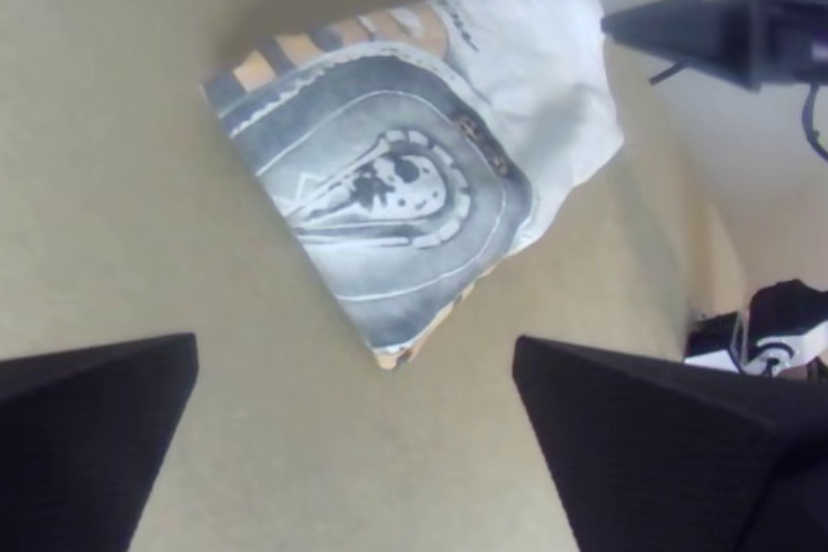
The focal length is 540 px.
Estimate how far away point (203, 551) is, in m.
0.20
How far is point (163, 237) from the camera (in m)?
0.24
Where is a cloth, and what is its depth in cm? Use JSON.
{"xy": [419, 118], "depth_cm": 27.1}
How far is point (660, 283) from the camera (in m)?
0.47
